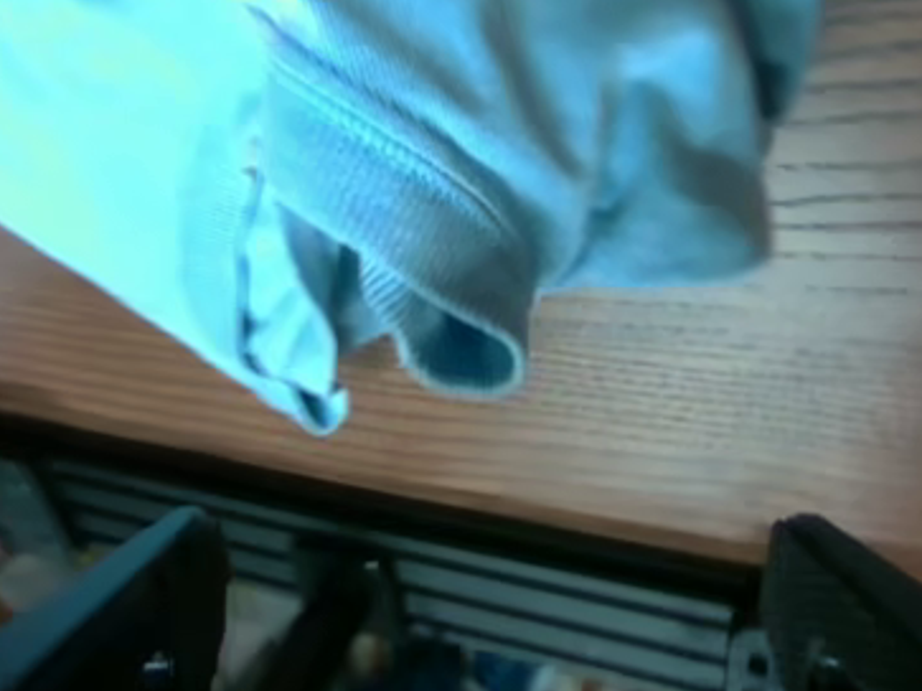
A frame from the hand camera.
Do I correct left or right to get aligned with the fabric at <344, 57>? left
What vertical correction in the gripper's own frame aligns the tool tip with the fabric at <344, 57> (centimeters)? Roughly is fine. up 4
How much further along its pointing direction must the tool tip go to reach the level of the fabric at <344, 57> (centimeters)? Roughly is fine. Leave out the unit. 7
